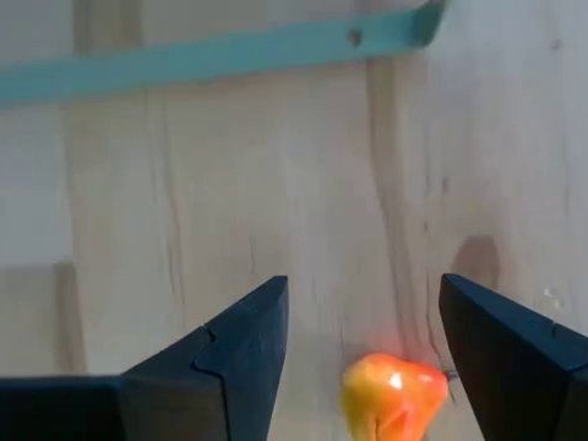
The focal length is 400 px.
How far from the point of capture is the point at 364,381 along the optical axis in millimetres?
133

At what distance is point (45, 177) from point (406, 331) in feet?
0.508

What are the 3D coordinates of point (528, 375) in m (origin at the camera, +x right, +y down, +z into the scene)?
(0.040, 0.026, 0.064)

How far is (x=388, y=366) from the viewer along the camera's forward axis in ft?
0.437

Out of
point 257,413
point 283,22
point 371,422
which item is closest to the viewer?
point 257,413

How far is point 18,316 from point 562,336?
0.632 ft

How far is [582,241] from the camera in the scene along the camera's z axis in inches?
5.12

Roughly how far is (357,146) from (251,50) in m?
0.054

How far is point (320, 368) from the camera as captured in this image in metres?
0.149

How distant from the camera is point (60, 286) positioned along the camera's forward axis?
16.9 cm

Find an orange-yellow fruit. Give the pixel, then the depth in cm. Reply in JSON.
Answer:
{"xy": [391, 395], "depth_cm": 12.9}

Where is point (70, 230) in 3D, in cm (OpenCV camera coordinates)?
(-8.9, 0.4, 16.8)

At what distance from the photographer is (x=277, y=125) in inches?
5.94

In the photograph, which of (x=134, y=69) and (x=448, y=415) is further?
(x=134, y=69)

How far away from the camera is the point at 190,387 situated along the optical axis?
50mm

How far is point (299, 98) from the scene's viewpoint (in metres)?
0.149

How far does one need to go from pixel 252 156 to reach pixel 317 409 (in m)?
0.099

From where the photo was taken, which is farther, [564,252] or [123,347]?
[123,347]
